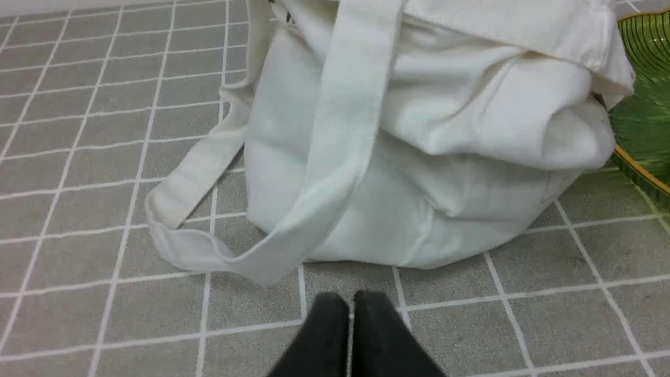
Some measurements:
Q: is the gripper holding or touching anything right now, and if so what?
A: nothing
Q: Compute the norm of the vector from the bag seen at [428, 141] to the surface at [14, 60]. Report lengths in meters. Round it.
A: 0.43
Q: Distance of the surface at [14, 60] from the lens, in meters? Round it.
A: 0.49
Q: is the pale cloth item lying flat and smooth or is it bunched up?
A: it's bunched up and crumpled.
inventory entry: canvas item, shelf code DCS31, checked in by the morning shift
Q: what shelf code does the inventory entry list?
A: DCS31
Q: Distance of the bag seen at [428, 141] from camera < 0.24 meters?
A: Yes
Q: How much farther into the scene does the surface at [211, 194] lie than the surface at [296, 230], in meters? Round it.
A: 0.18
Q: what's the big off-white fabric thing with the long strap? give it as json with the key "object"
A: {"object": "cloth bag"}
